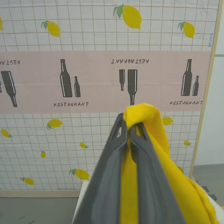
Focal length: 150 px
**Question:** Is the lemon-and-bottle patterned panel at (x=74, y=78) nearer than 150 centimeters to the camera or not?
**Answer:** Yes

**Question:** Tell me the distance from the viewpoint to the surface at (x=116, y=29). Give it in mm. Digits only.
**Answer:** 638

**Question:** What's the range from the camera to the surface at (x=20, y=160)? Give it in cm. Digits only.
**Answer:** 91.3

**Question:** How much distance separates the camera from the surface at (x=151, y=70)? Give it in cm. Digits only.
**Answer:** 70.2

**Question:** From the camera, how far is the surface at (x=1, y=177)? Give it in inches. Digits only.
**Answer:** 38.2

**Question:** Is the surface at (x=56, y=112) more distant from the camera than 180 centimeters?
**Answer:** No

